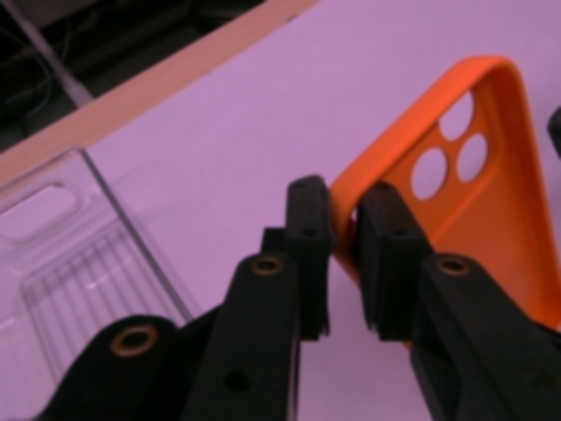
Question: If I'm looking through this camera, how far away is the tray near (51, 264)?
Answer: approximately 292 millimetres

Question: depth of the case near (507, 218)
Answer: approximately 162 millimetres

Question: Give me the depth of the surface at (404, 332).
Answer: approximately 84 millimetres

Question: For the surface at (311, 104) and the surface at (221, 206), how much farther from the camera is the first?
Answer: approximately 49 millimetres

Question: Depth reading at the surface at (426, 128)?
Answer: approximately 116 millimetres

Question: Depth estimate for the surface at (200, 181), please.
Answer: approximately 314 millimetres

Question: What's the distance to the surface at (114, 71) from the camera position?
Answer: approximately 1597 millimetres

